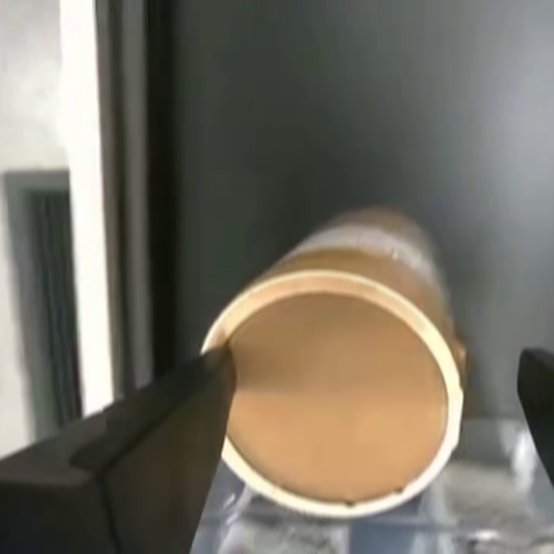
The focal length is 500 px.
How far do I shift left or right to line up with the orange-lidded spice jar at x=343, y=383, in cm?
Left 0.8cm.
